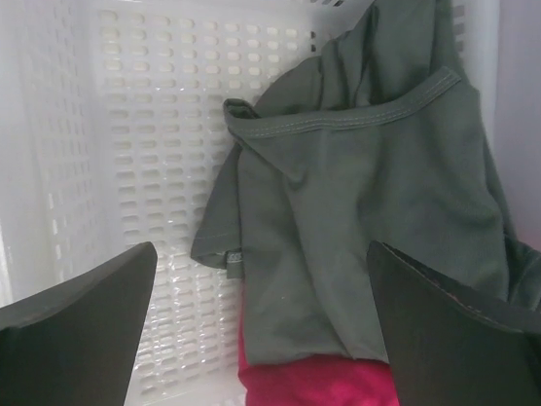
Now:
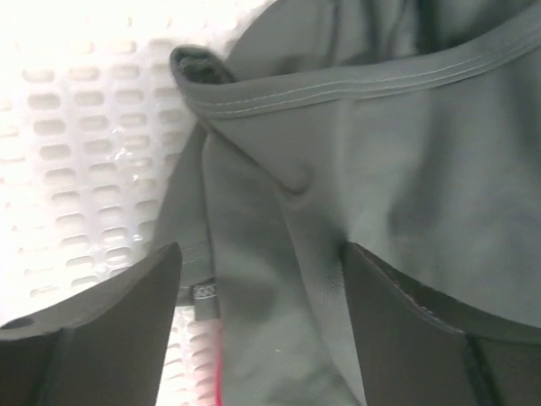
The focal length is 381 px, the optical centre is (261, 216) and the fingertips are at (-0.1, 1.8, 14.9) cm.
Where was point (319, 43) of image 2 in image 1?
[312, 98]
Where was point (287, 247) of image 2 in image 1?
[290, 225]
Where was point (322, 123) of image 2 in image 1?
[312, 143]
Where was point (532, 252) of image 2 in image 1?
[439, 221]
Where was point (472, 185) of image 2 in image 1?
[403, 182]
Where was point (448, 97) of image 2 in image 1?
[387, 131]
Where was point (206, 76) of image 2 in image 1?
[243, 115]
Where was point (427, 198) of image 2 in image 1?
[377, 191]
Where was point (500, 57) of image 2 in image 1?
[413, 107]
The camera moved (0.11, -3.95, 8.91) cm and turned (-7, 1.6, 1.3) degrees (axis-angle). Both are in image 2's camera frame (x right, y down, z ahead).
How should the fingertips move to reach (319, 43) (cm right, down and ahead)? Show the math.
Same point in image 1: (312, 98)
Lens distortion: small
Corrected for the turn = (312, 98) rotated by (7, -1.6, -1.3) degrees = (300, 44)
Disparity in x = 300 - 319 = -19 px
Pixels from centre = 300 - 261 = 39 px
Depth = (focal length * move right - pixels from centre * move ahead) / disparity = (381 * 0.11 - 39 * 8.91) / (-19) = (41.91 - 347.49) / (-19) = -305.58 / (-19) = 16.1 cm
Right of the camera = (x - centre x) * depth / focal length = (319 - 261) * 16.1 / 381 = 2.5 cm
Down from the camera = (y - centre y) * depth / focal length = (43 - 216) * 16.1 / 381 = -7.3 cm
From the fingertips = (right, down, depth) - fingertips = (2.5, -7.3, 16.1) - (-0.1, 1.8, 14.9) = (2.6, -9.1, 1.2) cm
If I closed now, would that point be between the fingertips? no
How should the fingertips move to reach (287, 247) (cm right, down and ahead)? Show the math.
Same point in image 1: (290, 225)
Lens distortion: small
Corrected for the turn = (290, 225) rotated by (7, -1.6, -1.3) degrees = (279, 178)
Disparity in y = 178 - 247 = -69 px
Pixels from centre = 178 - 216 = -38 px
Depth = (focal length * move down - pixels from centre * move ahead) / disparity = (381 * (-3.95) - (-38) * 8.91) / (-69) = (-1504.95 - (-338.58)) / (-69) = -1166.37 / (-69) = 16.9 cm
Right of the camera = (x - centre x) * depth / focal length = (287 - 261) * 16.9 / 381 = 1.2 cm
Down from the camera = (y - centre y) * depth / focal length = (247 - 216) * 16.9 / 381 = 1.4 cm
From the fingertips = (right, down, depth) - fingertips = (1.2, 1.4, 16.9) - (-0.1, 1.8, 14.9) = (1.3, -0.4, 2.0) cm
If I closed now, would that point be between the fingertips? maybe
